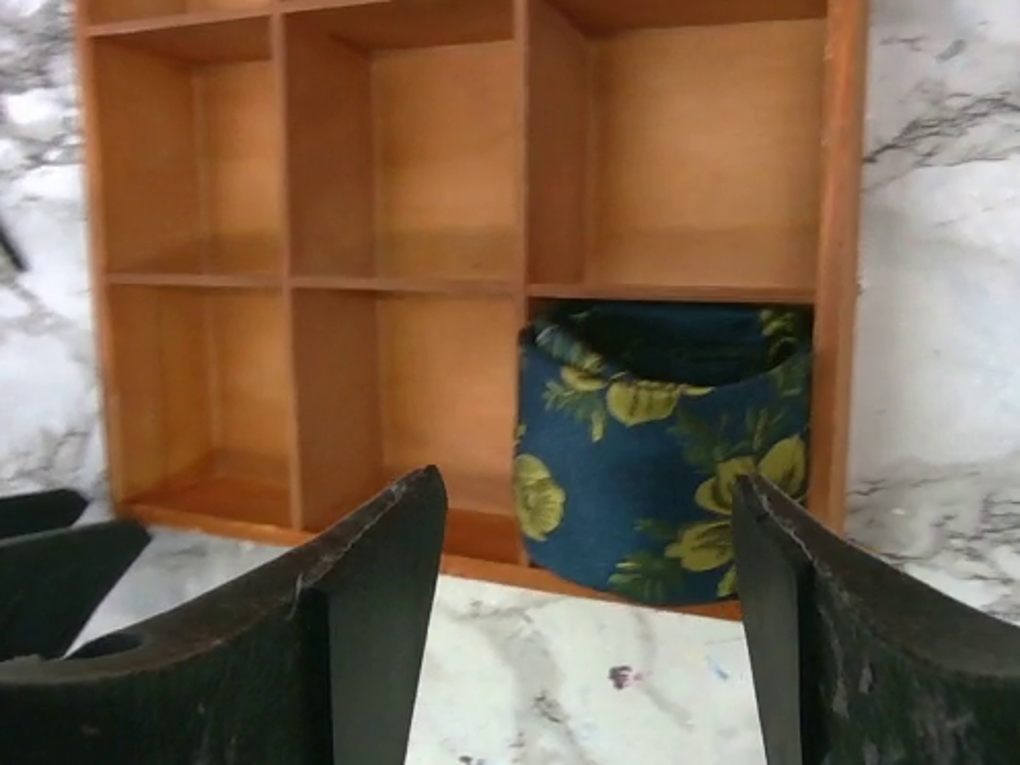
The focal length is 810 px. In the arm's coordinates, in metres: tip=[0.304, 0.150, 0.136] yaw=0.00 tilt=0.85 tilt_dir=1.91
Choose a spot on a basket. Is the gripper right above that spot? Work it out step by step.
Basket: pixel (652, 404)
Going straight down, the gripper lands at: (650, 460)
Error right in the image ≈ 0.002 m
Error up in the image ≈ 0.013 m
Image right, in the arm's axes = (cos(yaw), sin(yaw)) = (cos(0.00), sin(0.00)) = (1.000, 0.000)
Image up, in the arm's axes = (-sin(yaw), cos(yaw)) = (0.000, 1.000)
Move = error right * image right + error up * image up = 0.002 * (1.000, 0.000) + 0.013 * (0.000, 1.000) = (0.002, 0.013) m
Goal = tip + move = (0.304, 0.150) + (0.002, 0.013) = (0.306, 0.163) m
Distance to move = sqrt(0.002^2 + 0.013^2) = 0.013 m
Lined up (within 0.02 m)? 0.013 < 0.02, so yes
